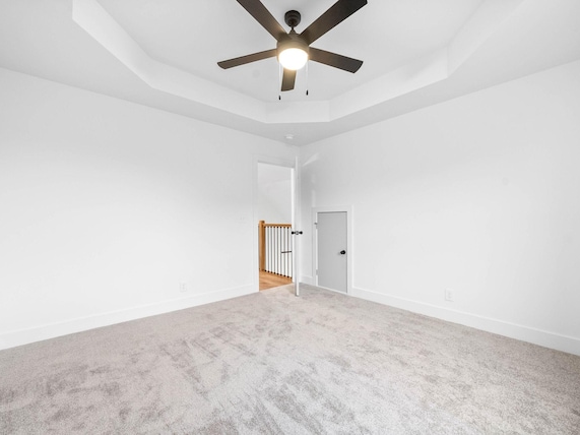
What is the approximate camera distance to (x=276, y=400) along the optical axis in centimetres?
163

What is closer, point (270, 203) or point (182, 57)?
point (182, 57)

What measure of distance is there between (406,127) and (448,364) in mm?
2573

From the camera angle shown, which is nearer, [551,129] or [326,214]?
[551,129]

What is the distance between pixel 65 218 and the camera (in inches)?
101

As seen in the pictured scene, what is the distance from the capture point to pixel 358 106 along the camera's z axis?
124 inches

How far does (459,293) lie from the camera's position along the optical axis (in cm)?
281

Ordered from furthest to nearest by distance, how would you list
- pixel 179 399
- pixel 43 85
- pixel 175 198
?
pixel 175 198
pixel 43 85
pixel 179 399

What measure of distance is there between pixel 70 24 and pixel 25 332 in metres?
2.56

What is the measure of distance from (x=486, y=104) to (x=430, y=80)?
0.65m

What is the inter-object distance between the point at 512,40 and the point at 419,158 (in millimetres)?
1383

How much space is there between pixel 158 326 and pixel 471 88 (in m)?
4.02

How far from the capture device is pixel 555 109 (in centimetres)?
225

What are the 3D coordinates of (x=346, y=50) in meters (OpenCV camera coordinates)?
(0.53, -1.55, 2.43)

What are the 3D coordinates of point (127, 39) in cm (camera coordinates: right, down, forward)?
(-137, -150, 222)

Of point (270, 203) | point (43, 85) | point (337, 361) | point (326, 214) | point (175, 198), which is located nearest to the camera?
point (337, 361)

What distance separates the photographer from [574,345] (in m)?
2.15

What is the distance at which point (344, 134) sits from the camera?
399cm

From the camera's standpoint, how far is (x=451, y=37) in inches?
88.8

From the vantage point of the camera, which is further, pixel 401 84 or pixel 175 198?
pixel 175 198

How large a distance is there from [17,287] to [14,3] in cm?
219

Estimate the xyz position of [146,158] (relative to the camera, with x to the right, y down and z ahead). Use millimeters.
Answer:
(-1671, -694, 3078)

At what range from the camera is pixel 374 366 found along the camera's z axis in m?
2.00
